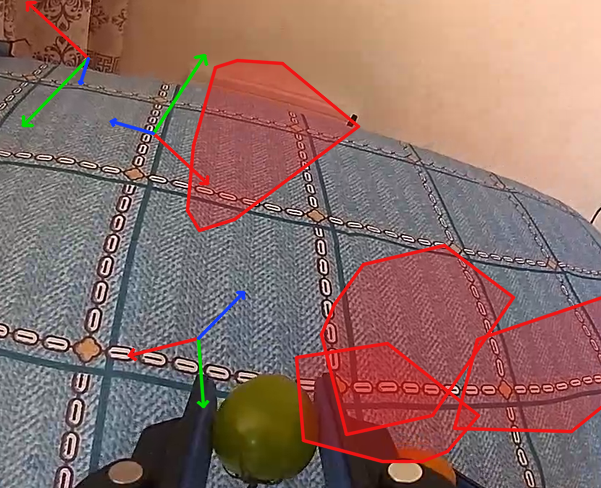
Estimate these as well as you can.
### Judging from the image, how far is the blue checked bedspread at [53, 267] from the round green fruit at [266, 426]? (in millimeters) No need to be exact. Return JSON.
{"answer_mm": 164}

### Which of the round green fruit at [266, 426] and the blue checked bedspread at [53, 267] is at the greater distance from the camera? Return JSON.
{"answer": "blue checked bedspread"}

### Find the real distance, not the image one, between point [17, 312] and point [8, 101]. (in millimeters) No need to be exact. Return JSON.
{"answer_mm": 211}

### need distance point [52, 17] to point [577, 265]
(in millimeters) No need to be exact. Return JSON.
{"answer_mm": 731}

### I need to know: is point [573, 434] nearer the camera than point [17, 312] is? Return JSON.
{"answer": false}

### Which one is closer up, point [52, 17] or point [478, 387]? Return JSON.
{"answer": "point [478, 387]"}

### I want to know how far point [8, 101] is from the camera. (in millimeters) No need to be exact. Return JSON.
{"answer_mm": 293}

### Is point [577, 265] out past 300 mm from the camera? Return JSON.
{"answer": true}

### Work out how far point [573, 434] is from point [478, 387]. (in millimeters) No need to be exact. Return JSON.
{"answer_mm": 91}

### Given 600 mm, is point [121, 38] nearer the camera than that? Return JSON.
{"answer": false}

